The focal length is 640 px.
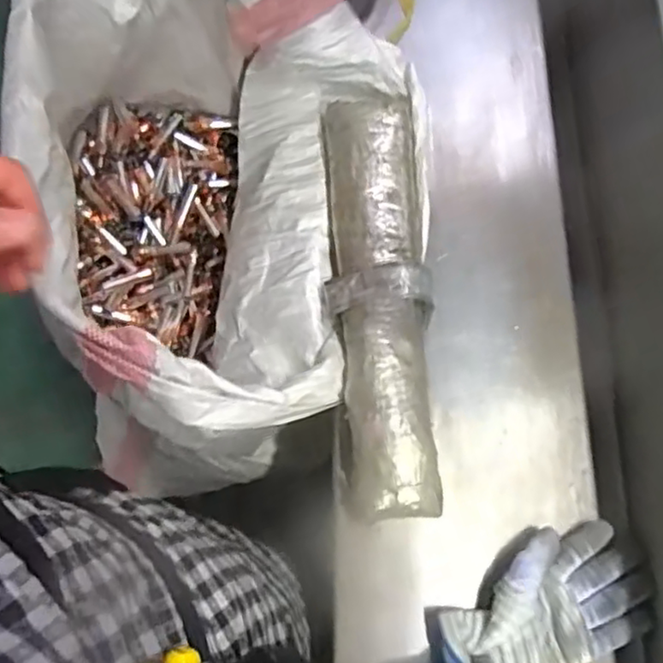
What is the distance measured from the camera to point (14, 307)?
1.255m

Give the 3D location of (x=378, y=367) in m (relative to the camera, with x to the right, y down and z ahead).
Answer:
(0.043, 0.032, 0.584)

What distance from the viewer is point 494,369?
0.649m

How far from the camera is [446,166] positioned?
2.317ft

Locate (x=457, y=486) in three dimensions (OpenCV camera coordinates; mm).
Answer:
(119, 146, 612)

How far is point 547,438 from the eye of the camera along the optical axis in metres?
0.633

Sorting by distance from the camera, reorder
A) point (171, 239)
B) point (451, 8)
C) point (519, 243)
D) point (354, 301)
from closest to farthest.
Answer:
point (354, 301) < point (519, 243) < point (451, 8) < point (171, 239)

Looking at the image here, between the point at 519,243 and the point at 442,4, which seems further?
the point at 442,4

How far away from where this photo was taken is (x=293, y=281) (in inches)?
25.94

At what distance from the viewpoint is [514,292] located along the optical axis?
675mm

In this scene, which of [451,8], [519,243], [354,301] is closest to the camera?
[354,301]

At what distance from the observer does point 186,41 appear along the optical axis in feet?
2.689

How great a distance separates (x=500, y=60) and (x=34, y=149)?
53.3 centimetres

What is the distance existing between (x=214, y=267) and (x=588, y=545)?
576mm

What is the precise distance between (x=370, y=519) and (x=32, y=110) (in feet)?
1.436

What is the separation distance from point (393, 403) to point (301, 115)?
1.230 feet

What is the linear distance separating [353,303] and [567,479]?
268mm

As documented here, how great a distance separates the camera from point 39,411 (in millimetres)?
1386

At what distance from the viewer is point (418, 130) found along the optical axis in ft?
2.227

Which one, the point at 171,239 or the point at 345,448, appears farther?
the point at 171,239

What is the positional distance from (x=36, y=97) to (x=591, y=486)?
59.9cm

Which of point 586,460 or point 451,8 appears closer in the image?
point 586,460

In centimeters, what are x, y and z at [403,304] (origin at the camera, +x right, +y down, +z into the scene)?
(6.9, -2.6, 61.2)
